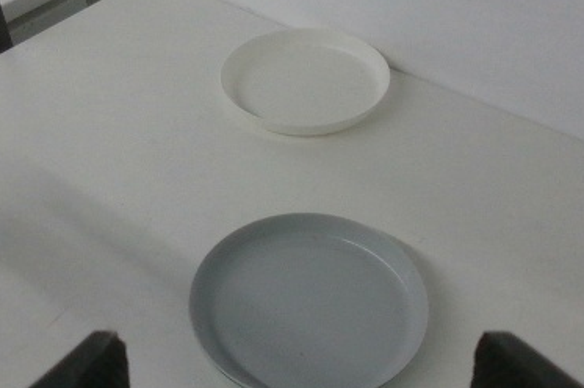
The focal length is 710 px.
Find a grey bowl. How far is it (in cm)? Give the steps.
Pixel: (309, 307)
Edges: (190, 309), (428, 309)
Span in the image = 428 - 190 = 238 px
Physical span ≈ 18.3 cm
Depth = focal length * physical span / span in the image = 710 * 18.3 / 238 = 54.6 cm
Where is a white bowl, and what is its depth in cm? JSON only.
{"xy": [304, 82], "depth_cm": 76.7}
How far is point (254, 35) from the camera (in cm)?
85.5
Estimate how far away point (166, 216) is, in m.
0.645
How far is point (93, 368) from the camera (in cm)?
9.9
